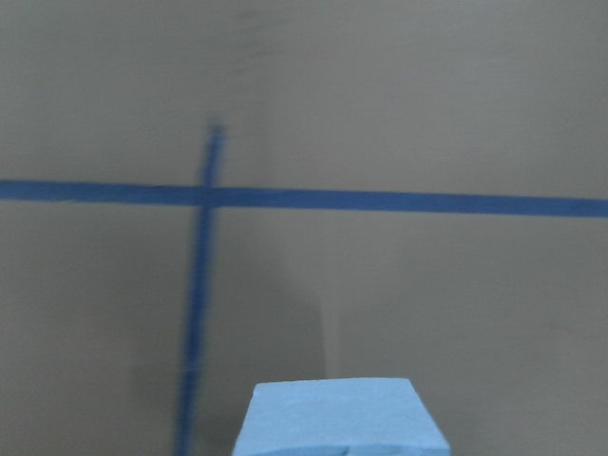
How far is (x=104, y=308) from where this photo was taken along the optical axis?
0.215 metres

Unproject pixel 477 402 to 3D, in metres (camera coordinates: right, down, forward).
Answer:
(0.086, 0.085, 0.219)

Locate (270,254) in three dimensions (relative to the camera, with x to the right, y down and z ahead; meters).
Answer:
(-0.017, 0.012, 0.221)

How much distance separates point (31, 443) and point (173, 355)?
3.03 inches

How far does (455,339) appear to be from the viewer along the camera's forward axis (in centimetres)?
22.1

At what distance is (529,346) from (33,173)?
0.262 meters

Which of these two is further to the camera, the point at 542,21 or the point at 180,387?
the point at 542,21

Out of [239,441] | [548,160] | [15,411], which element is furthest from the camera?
[548,160]

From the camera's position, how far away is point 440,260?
0.735 feet

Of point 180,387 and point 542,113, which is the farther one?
point 542,113

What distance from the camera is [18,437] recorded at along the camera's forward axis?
0.682ft

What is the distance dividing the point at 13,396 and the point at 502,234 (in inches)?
9.94

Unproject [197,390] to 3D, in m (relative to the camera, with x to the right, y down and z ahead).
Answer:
(-0.052, 0.077, 0.213)

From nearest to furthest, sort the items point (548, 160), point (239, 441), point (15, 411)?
point (239, 441) < point (15, 411) < point (548, 160)

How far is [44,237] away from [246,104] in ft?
0.393

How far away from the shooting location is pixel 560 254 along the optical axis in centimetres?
22.7

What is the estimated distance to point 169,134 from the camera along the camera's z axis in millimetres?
224

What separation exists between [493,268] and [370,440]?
12.2 centimetres

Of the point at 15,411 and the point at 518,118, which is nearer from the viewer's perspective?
the point at 15,411

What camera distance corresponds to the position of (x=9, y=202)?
8.54 inches

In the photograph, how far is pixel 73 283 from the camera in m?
0.215

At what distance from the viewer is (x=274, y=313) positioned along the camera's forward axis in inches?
8.60

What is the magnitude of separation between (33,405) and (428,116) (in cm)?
24.2
